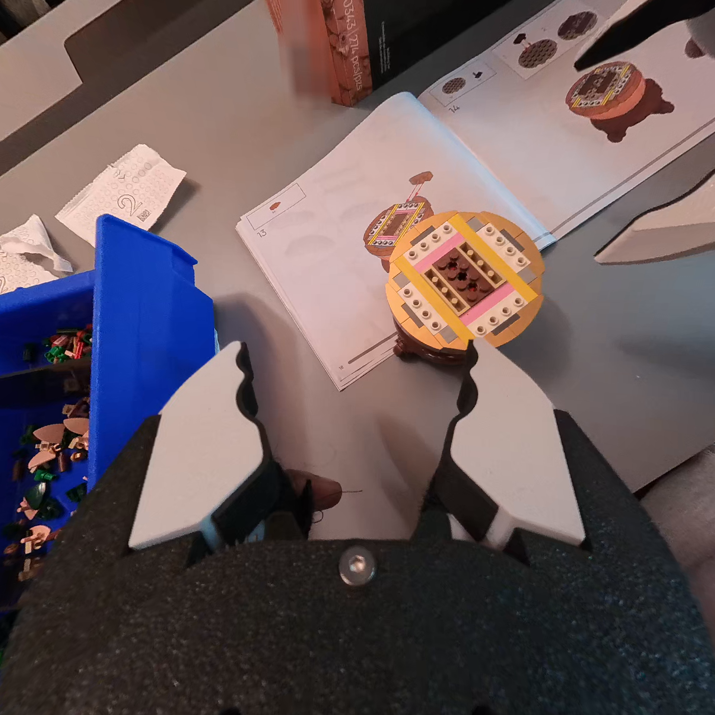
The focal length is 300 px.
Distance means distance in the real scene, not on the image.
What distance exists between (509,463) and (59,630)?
8.7 cm

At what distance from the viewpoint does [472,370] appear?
101 mm

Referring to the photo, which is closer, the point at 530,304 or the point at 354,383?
the point at 530,304

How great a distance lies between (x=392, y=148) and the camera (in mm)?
248

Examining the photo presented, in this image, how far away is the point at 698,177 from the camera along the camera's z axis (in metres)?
0.215

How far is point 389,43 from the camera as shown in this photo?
24.7 centimetres

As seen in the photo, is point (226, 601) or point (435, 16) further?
point (435, 16)

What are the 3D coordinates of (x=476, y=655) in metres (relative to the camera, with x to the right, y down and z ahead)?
(0.016, 0.040, 0.040)

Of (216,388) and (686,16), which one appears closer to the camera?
(216,388)

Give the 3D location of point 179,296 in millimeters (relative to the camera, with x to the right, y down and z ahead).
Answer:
(-121, -42, 204)

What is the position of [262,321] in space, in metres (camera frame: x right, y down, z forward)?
(-0.078, -0.030, 0.247)

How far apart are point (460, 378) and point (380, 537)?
4.79 inches

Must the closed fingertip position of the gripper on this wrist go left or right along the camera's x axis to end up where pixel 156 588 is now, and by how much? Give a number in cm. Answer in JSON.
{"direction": "left", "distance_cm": 3.4}

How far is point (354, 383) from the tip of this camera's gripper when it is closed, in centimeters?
8.6

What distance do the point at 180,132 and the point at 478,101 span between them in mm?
285

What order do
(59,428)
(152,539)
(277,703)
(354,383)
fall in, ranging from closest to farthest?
(277,703)
(152,539)
(354,383)
(59,428)

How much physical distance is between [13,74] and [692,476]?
768 mm

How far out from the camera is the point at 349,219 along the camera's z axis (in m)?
0.253

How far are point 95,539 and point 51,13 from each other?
652 mm

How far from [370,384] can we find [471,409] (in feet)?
0.440

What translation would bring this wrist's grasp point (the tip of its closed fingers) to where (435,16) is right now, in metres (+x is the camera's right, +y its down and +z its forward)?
(0.065, -0.274, 0.104)

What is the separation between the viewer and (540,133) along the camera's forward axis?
0.241 metres

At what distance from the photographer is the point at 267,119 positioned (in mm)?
288

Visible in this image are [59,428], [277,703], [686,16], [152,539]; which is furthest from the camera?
[59,428]

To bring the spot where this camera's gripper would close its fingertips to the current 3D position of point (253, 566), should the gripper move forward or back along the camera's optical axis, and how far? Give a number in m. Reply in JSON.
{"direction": "back", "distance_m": 0.094}

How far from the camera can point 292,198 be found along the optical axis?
0.873 ft

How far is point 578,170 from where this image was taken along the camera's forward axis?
9.04 inches
